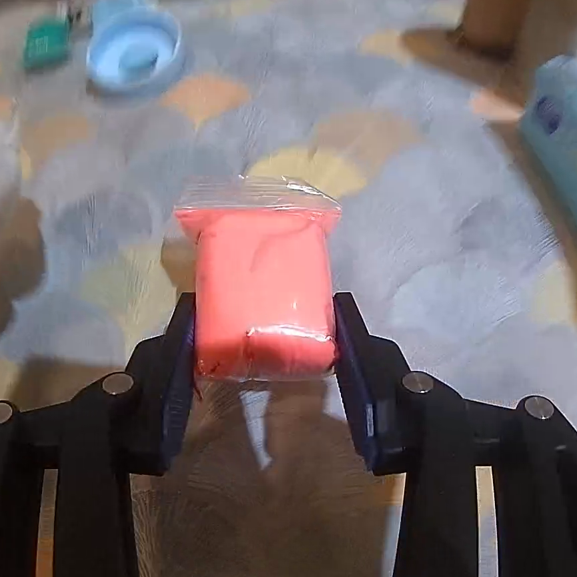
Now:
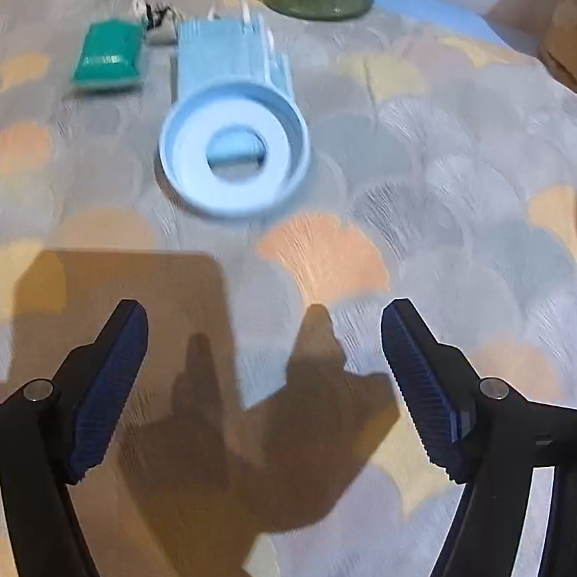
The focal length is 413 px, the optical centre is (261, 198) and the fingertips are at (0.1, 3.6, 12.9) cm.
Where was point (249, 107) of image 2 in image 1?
[144, 31]
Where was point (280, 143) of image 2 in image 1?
[167, 45]
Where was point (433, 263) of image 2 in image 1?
[284, 82]
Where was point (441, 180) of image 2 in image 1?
[286, 44]
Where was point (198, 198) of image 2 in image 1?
[117, 87]
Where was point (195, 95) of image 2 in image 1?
[105, 30]
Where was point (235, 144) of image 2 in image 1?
[137, 57]
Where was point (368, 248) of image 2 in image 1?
[236, 86]
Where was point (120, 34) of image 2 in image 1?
[51, 26]
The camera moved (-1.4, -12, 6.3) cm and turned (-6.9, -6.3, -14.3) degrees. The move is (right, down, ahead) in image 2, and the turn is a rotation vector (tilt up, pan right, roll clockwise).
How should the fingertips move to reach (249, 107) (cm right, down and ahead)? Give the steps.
Same point in image 1: (144, 31)
Lens distortion: too large to triangulate
Depth ≈ 19.8 cm
Right of the camera = (x − centre x) × depth / focal length = (249 − 261) × 19.8 / 413 = -0.6 cm
Down from the camera = (y − centre y) × depth / focal length = (107 − 198) × 19.8 / 413 = -4.4 cm
From the fingertips = (right, down, depth) − fingertips = (-0.6, -4.4, 19.8) − (0.1, 3.6, 12.9) = (-0.7, -8.0, 6.9) cm
Between the fingers? no
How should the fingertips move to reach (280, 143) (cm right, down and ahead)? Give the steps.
Same point in image 1: (167, 45)
Lens distortion: too large to triangulate
Depth ≈ 19.5 cm
Right of the camera = (x − centre x) × depth / focal length = (280 − 261) × 19.5 / 413 = 0.9 cm
Down from the camera = (y − centre y) × depth / focal length = (143 − 198) × 19.5 / 413 = -2.6 cm
From the fingertips = (right, down, depth) − fingertips = (0.9, -2.6, 19.5) − (0.1, 3.6, 12.9) = (0.8, -6.2, 6.6) cm
Between the fingers? no
